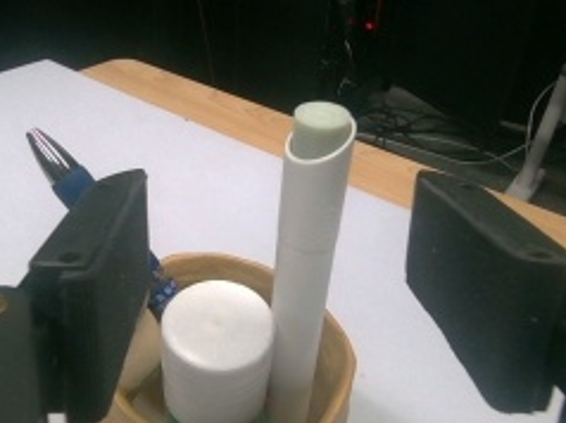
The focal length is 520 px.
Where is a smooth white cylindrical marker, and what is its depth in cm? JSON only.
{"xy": [319, 146], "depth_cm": 9.2}
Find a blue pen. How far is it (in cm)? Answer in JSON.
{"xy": [70, 179], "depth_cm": 14.7}
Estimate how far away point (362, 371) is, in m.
0.230
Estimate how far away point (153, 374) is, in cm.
13.9
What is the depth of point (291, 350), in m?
0.122
